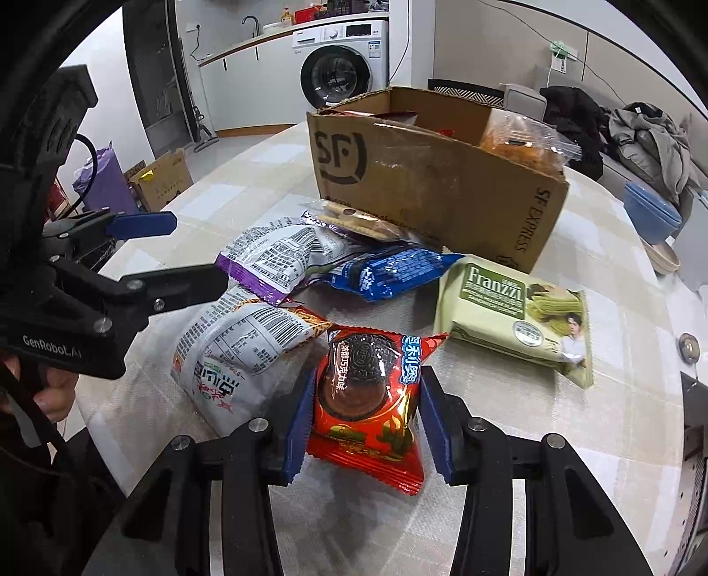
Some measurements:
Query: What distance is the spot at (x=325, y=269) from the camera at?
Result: 19.8 cm
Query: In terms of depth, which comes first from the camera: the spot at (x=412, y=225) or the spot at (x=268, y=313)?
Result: the spot at (x=268, y=313)
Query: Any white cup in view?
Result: no
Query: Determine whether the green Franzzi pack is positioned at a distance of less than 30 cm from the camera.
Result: yes
